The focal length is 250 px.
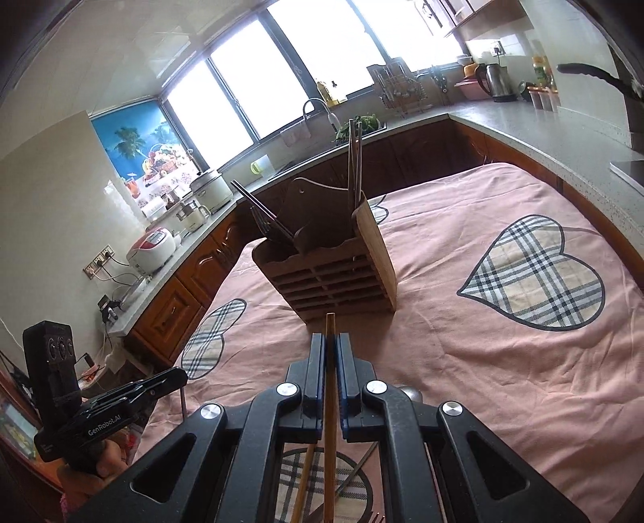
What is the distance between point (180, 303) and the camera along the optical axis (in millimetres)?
1058

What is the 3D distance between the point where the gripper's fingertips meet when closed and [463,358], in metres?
0.16

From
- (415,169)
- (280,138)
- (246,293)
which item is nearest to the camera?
(246,293)

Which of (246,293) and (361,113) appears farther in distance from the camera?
(361,113)

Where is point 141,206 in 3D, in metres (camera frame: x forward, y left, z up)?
(1.487, 1.464, 0.546)

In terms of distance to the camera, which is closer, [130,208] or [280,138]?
[130,208]

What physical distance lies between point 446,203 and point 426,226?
0.270 ft

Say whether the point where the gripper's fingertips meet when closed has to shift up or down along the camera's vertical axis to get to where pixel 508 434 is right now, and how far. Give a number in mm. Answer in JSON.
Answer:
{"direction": "down", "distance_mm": 90}

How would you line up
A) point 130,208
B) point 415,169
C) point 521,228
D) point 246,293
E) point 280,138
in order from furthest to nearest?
point 280,138, point 130,208, point 415,169, point 246,293, point 521,228

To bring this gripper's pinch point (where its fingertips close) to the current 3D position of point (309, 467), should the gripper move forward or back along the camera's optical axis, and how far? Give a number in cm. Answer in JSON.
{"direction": "forward", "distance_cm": 6.1}

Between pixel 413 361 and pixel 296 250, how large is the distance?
0.21 metres

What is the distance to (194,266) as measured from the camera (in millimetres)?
1180

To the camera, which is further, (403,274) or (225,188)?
(225,188)

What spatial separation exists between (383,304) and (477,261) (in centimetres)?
14.3

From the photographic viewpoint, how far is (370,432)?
6.4 centimetres

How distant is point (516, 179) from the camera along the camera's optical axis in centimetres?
36.0

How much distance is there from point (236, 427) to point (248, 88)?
2389mm

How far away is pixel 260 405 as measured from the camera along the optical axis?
67 mm

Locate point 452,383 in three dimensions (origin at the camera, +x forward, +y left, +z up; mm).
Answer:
(196, -117, -101)

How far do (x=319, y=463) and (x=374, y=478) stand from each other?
0.193 feet

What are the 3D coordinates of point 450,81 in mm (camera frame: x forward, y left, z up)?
(1068, -787, 1241)

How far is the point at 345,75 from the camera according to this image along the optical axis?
1437 millimetres

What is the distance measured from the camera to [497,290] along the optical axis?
241 mm

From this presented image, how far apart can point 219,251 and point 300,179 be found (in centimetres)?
123.0

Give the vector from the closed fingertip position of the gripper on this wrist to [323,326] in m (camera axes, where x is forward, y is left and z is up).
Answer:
(0.213, 0.007, -0.034)

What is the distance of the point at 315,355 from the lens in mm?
100

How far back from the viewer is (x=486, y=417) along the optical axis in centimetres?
15.1
